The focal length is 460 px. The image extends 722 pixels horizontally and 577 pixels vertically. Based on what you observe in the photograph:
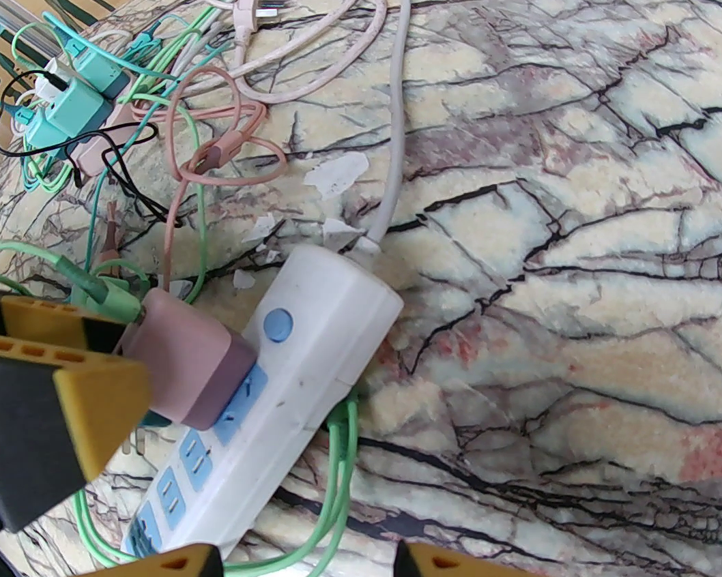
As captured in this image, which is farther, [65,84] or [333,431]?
[65,84]

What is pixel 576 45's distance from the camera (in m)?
0.20

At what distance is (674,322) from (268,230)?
0.20 m

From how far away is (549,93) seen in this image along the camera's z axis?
203 mm

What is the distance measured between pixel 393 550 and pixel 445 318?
0.327 feet

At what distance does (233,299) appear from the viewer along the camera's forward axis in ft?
0.78

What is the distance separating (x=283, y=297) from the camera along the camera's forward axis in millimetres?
178

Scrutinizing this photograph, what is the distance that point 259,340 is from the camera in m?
0.17

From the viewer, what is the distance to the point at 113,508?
22.5 centimetres

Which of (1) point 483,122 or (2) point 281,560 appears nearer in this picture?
(2) point 281,560

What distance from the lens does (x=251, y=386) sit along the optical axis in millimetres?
166

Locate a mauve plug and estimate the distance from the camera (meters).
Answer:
(192,366), 0.155 meters

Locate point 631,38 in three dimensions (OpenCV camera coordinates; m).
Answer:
(0.160, -0.142, 0.192)

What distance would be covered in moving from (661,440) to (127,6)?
0.72 metres

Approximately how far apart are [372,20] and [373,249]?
6.41 inches

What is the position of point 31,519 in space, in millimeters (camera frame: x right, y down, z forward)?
(-94, 67, 92)

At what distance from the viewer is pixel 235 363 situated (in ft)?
0.53

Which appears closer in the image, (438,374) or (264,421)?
(264,421)
